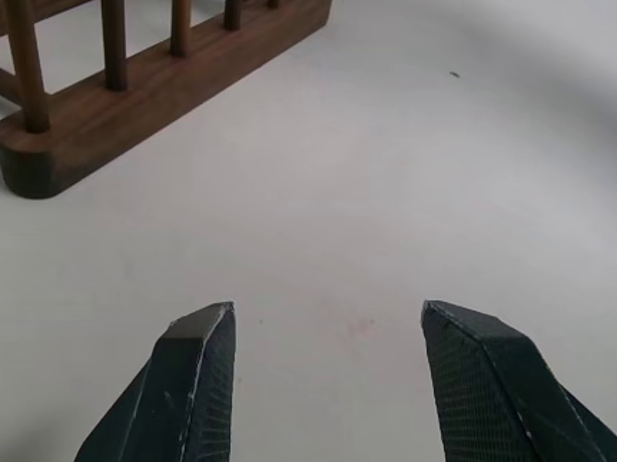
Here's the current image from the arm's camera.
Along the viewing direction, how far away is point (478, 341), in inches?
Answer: 3.1 inches.
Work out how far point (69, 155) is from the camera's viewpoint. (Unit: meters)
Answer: 0.189 meters.
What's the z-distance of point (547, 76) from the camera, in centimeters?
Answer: 32.1 centimeters.
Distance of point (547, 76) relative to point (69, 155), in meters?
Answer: 0.256 meters.
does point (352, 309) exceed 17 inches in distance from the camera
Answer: No.
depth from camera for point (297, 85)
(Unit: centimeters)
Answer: 26.9 centimeters.
